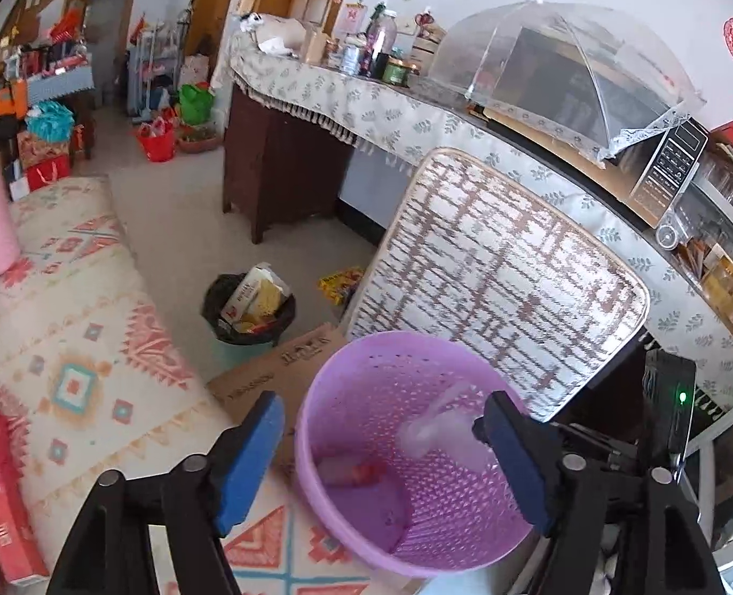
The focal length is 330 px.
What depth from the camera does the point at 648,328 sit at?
542 mm

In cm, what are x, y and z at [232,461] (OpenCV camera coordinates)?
(-3.6, 4.3, 7.4)

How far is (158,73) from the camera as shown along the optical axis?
2.361 m

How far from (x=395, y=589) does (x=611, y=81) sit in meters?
0.804

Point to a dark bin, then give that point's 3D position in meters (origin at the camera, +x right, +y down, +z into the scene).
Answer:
(251, 309), at (-0.344, 0.033, 0.936)

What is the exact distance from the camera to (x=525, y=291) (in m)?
0.432

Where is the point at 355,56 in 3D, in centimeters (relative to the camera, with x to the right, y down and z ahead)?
(-4.4, -74.3, 81.5)

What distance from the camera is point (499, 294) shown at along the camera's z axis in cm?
46.0

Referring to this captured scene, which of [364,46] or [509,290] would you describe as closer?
[509,290]

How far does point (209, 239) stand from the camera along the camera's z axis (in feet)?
4.890

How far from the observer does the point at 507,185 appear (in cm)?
42.4

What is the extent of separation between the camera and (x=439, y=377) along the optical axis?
1.074ft

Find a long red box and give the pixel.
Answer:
(5, 498)

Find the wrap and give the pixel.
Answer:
(440,431)

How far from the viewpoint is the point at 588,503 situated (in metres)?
0.050

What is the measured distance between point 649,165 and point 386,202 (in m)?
1.269

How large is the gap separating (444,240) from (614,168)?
47.6 centimetres

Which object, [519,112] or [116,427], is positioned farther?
[519,112]

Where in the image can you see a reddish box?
[352, 473]

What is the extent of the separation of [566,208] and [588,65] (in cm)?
32.8

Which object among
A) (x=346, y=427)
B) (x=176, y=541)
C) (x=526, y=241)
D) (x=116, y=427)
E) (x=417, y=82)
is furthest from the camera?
(x=417, y=82)
